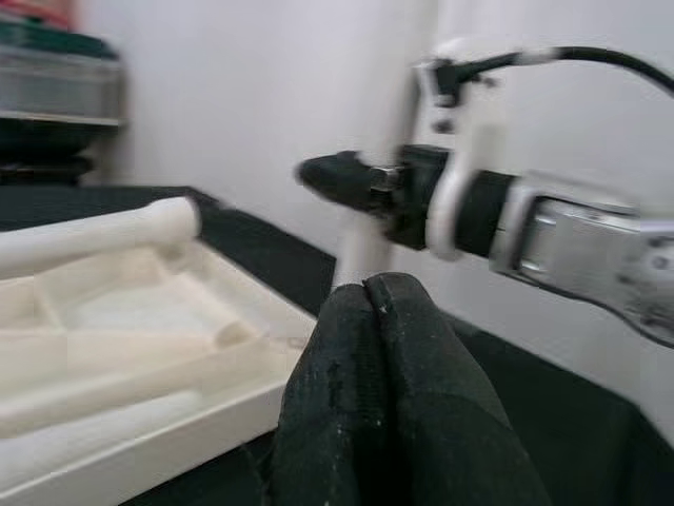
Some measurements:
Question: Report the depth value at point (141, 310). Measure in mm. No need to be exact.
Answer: 390 millimeters

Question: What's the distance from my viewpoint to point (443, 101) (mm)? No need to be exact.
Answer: 233 millimeters

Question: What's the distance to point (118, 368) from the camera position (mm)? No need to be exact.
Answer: 290 millimeters

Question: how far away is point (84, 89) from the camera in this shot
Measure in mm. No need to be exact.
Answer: 983 millimeters

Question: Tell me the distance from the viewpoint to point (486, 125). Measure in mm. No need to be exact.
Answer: 241 millimeters

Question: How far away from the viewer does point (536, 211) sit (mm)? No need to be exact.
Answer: 219 millimeters

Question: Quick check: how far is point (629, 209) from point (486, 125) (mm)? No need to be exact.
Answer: 83 millimeters

